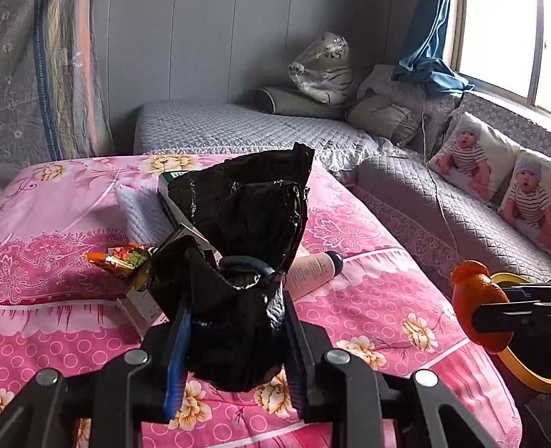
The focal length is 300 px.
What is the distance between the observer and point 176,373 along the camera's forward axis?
7.3cm

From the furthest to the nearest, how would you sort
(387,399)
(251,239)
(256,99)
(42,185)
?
(256,99)
(42,185)
(251,239)
(387,399)

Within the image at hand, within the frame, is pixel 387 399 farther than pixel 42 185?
No

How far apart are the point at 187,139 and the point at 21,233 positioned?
2.752 feet

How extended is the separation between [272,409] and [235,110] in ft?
5.74

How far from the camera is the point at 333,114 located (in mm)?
1950

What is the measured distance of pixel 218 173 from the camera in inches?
5.53

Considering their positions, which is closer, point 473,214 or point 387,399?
point 387,399

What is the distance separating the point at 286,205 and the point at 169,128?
1.27m

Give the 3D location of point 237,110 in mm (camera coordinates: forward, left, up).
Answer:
(1736, 219, 690)

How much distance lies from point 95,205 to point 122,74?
1545 mm

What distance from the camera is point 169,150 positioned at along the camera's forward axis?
3.242ft

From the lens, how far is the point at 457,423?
52mm

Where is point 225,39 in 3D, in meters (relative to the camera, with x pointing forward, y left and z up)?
(1.678, 0.292, 1.204)

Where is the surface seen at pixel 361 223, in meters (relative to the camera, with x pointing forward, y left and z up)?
(0.480, -0.141, 0.001)

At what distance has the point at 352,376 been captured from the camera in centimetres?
7.2

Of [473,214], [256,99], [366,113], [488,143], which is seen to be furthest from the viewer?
[256,99]

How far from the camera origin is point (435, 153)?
1484mm

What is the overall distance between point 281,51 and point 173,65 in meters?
0.76

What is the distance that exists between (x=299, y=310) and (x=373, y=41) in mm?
2555

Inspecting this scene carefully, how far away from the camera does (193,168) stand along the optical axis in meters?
0.58

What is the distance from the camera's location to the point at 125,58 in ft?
4.79

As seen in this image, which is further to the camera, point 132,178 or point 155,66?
point 155,66
